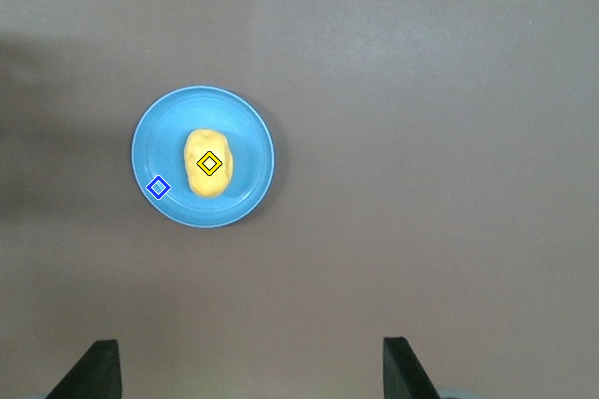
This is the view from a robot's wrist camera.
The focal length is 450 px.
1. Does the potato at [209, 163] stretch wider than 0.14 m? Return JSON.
{"answer": false}
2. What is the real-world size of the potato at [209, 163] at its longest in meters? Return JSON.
{"answer_m": 0.092}
